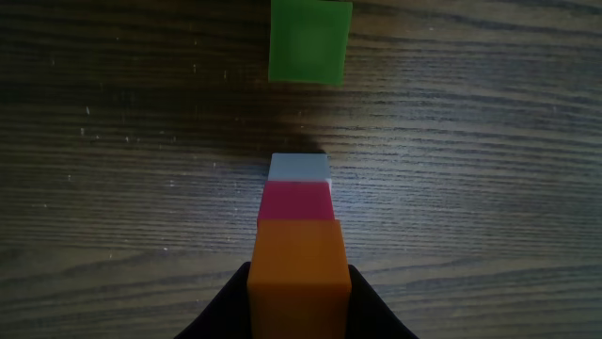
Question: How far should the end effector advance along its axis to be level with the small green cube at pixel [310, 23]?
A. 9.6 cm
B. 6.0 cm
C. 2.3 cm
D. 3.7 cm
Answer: D

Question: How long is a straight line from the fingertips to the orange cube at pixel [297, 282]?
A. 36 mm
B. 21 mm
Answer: B

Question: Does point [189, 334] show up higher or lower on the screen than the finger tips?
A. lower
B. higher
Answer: A

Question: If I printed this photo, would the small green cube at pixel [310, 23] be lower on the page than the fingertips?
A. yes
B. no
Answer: B

